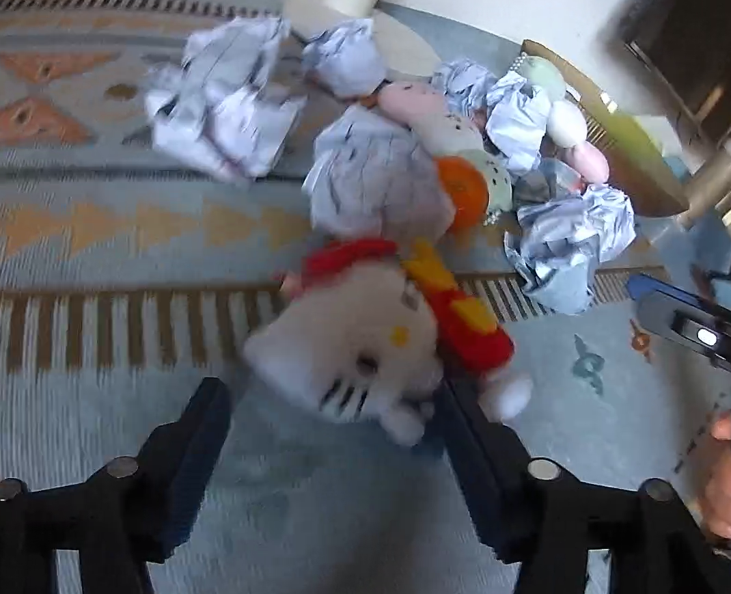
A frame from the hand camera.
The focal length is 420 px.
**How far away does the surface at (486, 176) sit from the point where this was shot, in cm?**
About 23.2 centimetres from the camera.

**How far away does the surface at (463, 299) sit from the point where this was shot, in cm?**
About 14.6 centimetres from the camera.

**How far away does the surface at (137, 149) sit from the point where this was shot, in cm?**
About 16.1 centimetres from the camera.

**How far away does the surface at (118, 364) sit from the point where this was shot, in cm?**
About 11.4 centimetres from the camera.

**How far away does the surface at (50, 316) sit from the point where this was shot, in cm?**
About 10.9 centimetres from the camera.

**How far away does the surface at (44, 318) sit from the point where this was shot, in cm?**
About 10.7 centimetres from the camera.

